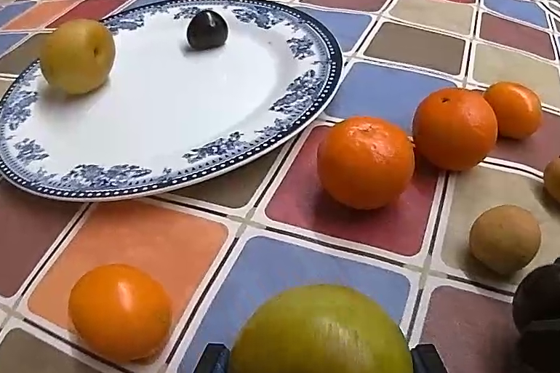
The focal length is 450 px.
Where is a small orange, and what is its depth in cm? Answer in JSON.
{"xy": [362, 155], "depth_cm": 16.7}
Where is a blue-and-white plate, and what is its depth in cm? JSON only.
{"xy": [177, 115], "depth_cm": 22.5}
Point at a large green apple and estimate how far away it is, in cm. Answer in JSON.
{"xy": [318, 369], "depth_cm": 9.5}
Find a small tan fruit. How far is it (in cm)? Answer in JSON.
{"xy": [504, 237], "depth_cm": 15.8}
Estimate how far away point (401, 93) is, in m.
0.247
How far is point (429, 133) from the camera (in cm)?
19.0
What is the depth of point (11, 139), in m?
0.202
